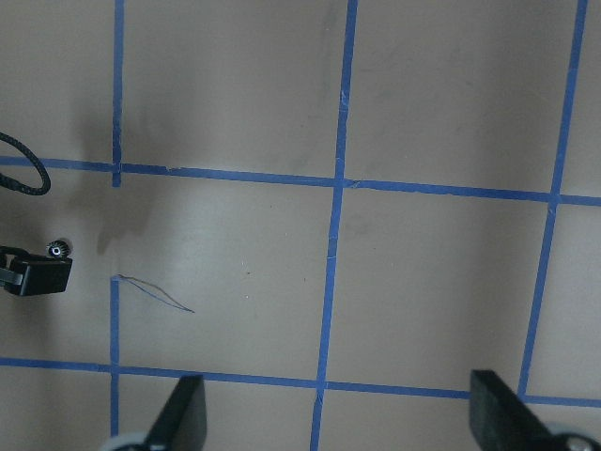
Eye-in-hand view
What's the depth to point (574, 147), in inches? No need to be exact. approx. 18in
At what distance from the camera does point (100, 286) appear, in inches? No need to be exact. approx. 20in
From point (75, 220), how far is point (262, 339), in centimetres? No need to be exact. approx. 25cm
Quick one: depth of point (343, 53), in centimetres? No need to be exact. approx. 46cm
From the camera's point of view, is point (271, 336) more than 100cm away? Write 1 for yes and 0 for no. 0
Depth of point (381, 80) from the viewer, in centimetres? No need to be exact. approx. 46cm
